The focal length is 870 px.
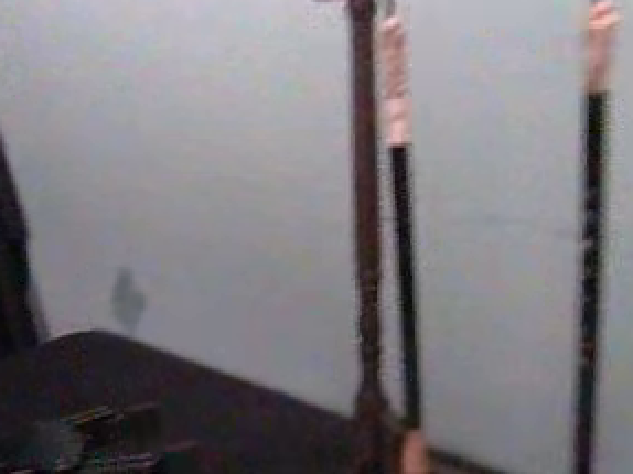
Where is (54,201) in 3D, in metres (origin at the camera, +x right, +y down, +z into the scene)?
(-0.288, -0.041, 0.938)

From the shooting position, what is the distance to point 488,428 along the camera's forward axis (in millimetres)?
622

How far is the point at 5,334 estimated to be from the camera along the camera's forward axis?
1.01m

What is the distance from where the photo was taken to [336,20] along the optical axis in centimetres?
61.2

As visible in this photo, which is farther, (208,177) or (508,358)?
(208,177)

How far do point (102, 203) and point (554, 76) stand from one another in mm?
497

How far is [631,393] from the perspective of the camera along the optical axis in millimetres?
543

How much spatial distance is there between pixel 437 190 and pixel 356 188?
0.19m

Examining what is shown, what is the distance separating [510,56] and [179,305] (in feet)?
1.38

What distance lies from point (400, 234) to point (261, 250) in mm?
347

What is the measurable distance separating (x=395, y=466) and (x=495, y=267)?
185mm

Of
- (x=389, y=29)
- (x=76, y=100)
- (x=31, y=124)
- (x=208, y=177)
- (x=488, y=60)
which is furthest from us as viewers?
(x=31, y=124)

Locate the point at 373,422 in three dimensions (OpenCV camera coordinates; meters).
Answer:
(0.029, 0.094, 0.444)

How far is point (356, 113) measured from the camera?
0.40 m

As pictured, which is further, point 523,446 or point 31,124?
point 31,124

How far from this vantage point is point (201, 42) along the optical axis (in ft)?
2.31

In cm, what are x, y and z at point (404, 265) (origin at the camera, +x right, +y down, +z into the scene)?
(3.8, 1.4, 40.0)

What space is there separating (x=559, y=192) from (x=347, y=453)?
9.79 inches

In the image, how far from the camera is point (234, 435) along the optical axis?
691 millimetres

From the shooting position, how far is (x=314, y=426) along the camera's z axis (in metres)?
0.69

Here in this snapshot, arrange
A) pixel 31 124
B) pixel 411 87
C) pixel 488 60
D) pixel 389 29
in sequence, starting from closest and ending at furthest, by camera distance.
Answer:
pixel 389 29, pixel 488 60, pixel 411 87, pixel 31 124

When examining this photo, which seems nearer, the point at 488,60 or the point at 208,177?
the point at 488,60

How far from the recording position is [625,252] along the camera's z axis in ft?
1.72
